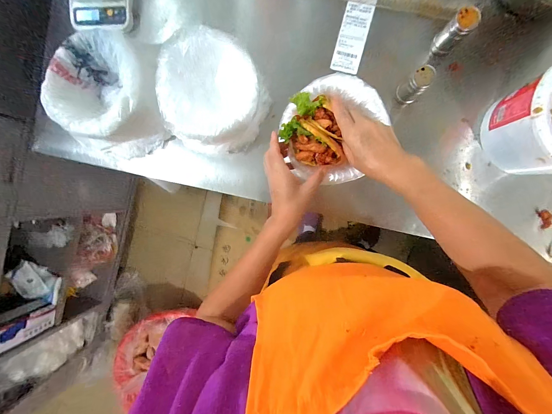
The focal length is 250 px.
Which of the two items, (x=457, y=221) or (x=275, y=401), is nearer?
(x=275, y=401)

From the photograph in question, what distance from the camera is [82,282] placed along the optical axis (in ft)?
4.055

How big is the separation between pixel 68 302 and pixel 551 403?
159.7cm

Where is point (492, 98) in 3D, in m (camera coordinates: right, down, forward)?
(0.427, -0.214, 0.492)

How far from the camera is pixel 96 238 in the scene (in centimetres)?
120.9

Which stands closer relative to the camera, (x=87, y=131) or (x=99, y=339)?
(x=87, y=131)

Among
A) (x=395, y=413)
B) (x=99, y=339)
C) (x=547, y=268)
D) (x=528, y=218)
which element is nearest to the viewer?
(x=395, y=413)

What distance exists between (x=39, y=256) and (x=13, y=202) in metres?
0.270

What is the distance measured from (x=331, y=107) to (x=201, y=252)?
4.056 feet

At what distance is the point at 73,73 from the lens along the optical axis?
47.9 centimetres

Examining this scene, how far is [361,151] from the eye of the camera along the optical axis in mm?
359

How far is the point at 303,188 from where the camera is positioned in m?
0.406

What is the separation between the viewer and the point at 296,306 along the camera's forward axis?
0.860 ft

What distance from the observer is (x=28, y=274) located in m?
0.991

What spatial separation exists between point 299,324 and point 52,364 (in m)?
1.536

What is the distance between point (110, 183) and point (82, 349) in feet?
2.890

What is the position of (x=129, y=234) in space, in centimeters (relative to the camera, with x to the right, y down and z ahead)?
(-78.7, 14.9, 133.6)

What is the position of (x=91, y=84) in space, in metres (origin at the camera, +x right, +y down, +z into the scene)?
(-0.374, -0.249, 0.505)

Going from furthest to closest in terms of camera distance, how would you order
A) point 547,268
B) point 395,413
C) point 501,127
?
point 501,127, point 547,268, point 395,413

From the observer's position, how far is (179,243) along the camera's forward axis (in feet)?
4.676

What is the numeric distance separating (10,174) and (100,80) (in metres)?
0.680

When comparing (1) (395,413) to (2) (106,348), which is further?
(2) (106,348)

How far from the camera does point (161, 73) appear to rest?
1.404 feet
